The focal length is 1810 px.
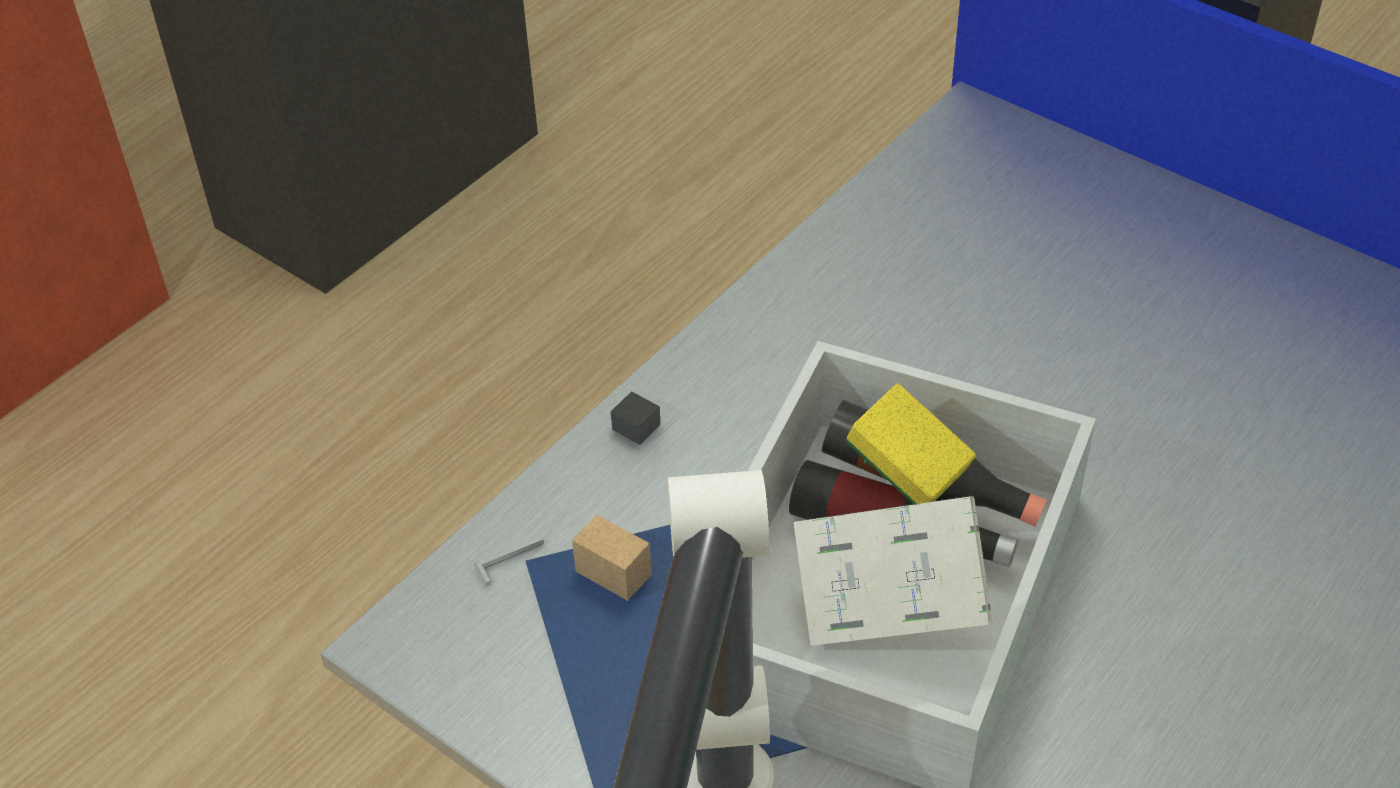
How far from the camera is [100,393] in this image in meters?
2.892

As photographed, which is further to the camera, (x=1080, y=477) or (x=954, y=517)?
(x=1080, y=477)

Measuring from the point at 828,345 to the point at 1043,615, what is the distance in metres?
0.357

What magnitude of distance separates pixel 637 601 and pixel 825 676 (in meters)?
0.279

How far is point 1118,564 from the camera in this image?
72.96 inches

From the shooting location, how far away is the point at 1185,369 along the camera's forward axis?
2042 mm

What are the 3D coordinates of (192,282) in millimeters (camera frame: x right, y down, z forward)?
(-861, -189, 3068)

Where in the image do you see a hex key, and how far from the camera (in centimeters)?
(503,556), 187.0 centimeters

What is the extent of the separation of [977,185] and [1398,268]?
0.510 metres

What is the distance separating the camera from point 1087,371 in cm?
204.3

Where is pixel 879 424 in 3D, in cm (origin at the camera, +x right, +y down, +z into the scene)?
(17.8, 3.0, 179.5)

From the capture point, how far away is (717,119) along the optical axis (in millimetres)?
3342

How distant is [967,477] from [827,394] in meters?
0.195

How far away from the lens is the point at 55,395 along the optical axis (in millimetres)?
2891

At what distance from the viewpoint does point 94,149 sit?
276.1cm

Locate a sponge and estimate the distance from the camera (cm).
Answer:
(910, 446), 179.0 cm

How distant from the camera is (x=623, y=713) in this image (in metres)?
1.739

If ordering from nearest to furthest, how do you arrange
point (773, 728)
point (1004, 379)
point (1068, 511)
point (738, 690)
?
point (738, 690) < point (773, 728) < point (1068, 511) < point (1004, 379)

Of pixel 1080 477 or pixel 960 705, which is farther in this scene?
pixel 1080 477
